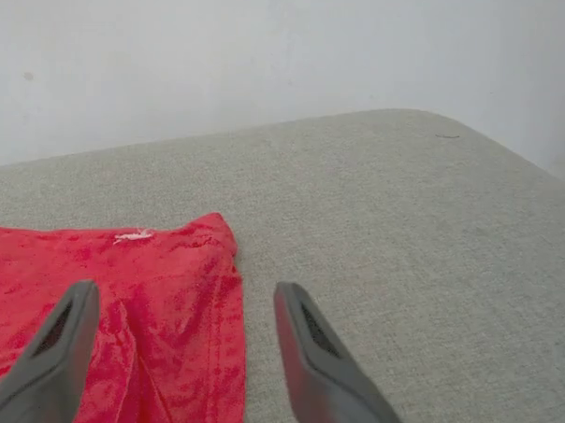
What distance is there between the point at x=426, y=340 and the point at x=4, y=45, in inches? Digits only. 19.9
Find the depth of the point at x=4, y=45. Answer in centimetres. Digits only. 47.2
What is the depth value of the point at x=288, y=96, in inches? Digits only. 24.8
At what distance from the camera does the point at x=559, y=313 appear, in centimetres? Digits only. 27.3
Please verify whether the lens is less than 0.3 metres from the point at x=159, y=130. No
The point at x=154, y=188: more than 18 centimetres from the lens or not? Yes
